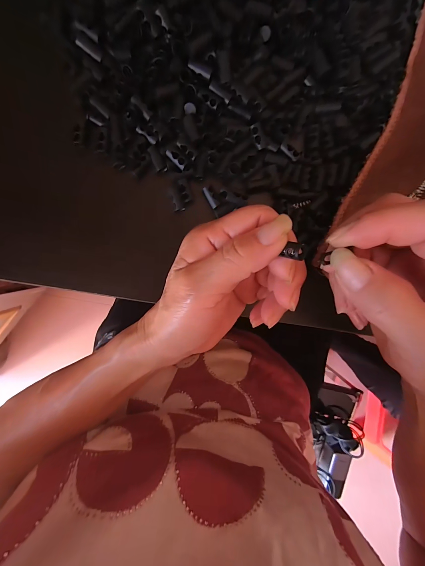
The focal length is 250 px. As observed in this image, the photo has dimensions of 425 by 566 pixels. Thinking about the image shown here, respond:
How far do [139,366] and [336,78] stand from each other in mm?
263

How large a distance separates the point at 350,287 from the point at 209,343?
0.10 metres

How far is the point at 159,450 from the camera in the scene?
0.693ft

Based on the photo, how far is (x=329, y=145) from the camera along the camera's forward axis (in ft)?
0.67

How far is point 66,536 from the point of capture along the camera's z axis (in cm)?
15.5

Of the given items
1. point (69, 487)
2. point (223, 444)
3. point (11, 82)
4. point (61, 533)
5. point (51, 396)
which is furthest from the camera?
point (11, 82)

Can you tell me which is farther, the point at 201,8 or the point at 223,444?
the point at 223,444

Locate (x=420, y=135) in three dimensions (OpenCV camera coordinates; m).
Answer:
(0.164, -0.117, 0.201)

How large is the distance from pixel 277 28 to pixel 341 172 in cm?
11.4

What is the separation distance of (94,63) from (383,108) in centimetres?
22.3

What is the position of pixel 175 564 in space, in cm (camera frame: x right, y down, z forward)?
(-2.3, 18.0, 16.2)

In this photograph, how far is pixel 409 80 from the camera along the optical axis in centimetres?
19.3

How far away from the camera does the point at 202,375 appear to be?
11.91 inches

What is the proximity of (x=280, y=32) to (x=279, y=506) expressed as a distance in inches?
13.70

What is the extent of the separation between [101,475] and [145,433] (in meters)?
0.04

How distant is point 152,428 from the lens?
0.767 feet

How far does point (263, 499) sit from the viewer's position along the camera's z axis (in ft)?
0.62

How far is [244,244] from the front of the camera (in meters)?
0.13

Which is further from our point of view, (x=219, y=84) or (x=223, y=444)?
(x=223, y=444)

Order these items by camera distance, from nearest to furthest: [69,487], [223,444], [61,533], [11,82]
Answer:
1. [61,533]
2. [69,487]
3. [223,444]
4. [11,82]

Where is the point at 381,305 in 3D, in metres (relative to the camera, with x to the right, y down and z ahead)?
(0.077, 0.010, 0.117)

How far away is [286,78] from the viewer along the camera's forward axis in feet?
0.64
